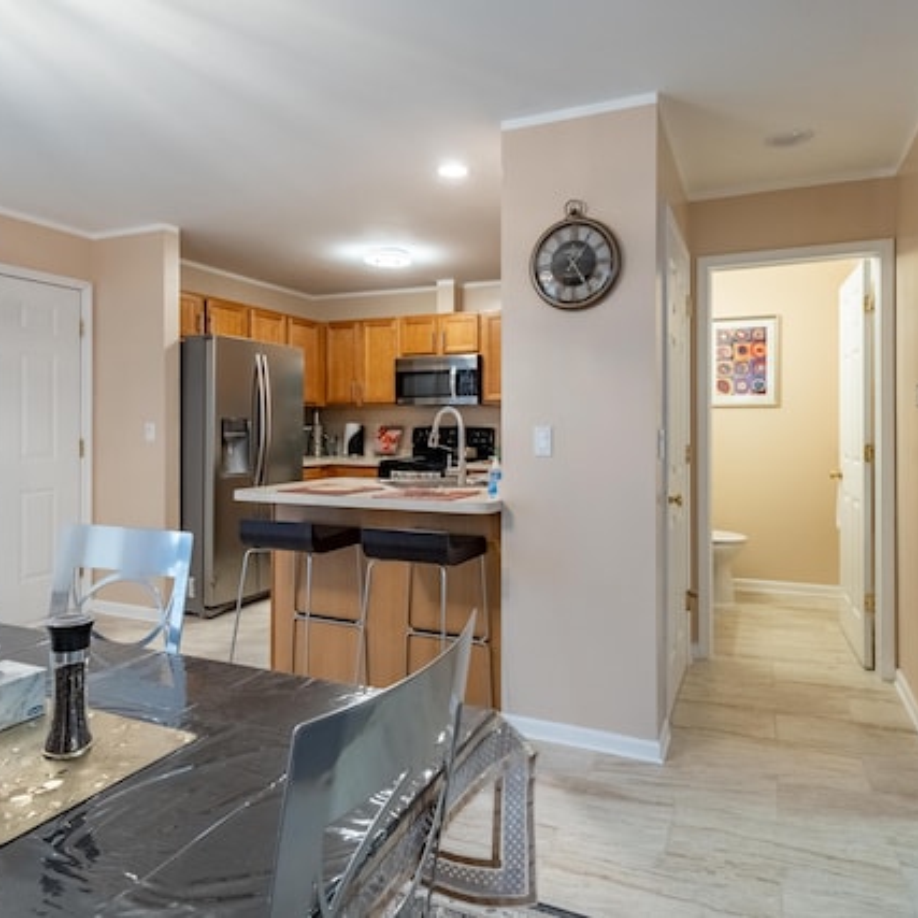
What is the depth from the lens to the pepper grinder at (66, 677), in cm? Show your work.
Opposite edges: (70, 614), (68, 760)
Actual span across the line of sight ≈ 21.5 cm
Span in the image = sqrt((70 - 68)^2 + (760 - 614)^2) = 146 px
Focal length ≈ 660 px
Distance = focal length * actual span / span in the image = 660 * 21.5 / 146 = 97.2 cm
